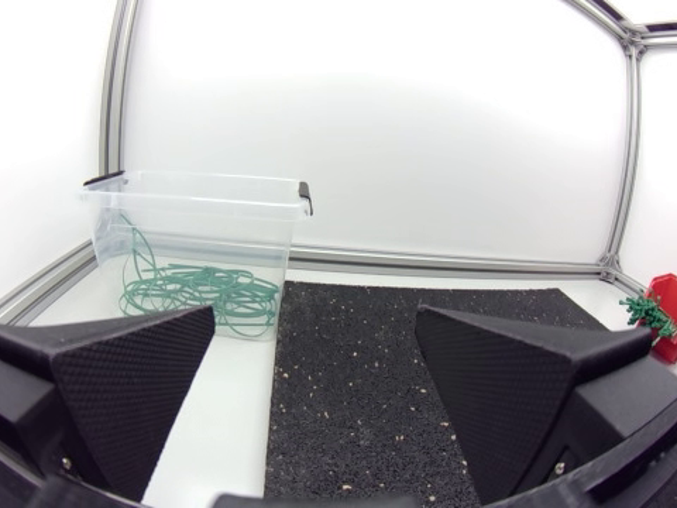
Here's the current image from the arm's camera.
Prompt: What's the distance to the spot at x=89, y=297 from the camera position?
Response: 0.374 metres or so.

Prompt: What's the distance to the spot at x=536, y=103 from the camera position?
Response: 0.580 metres or so.

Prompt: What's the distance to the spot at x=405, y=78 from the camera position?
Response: 0.541 metres or so.

